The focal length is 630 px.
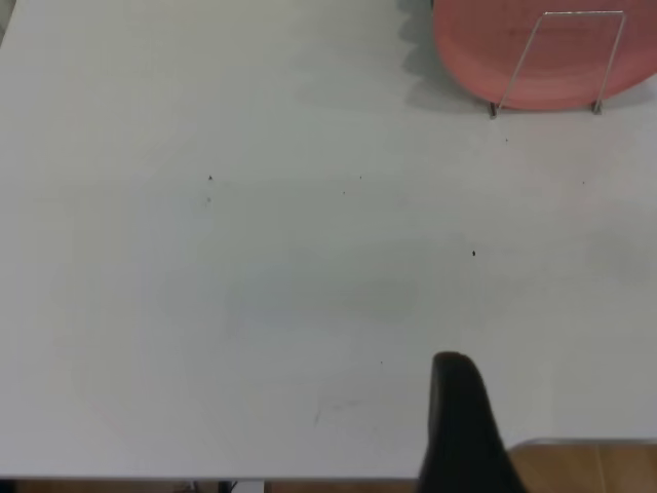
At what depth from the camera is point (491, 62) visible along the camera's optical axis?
0.500 meters

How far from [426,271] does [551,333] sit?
9.4cm

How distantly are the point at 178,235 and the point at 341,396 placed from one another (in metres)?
0.175

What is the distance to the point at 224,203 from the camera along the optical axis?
48.8cm

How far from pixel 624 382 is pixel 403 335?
0.474 ft

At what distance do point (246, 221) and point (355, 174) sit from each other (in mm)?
93

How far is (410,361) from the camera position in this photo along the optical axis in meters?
0.425

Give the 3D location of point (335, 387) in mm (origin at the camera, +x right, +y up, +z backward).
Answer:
(0, -89, -419)

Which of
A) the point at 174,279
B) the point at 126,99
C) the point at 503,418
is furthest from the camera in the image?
the point at 126,99

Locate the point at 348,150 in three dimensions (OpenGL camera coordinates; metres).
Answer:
(0.010, 0.083, -0.505)

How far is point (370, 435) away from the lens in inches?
15.90

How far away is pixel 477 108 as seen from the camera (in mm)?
517

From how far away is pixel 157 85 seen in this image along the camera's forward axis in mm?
544

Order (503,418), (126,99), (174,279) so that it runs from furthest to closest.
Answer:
(126,99) > (174,279) > (503,418)

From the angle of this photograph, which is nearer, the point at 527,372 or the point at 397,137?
the point at 527,372

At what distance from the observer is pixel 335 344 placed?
43.2 cm

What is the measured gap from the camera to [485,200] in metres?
0.478

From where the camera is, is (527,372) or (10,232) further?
(10,232)

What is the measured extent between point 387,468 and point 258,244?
0.184 metres

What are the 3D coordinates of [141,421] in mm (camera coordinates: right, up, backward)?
(-127, -110, -416)

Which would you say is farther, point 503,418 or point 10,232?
point 10,232

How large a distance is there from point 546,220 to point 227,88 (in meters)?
0.284

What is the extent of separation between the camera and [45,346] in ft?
1.450
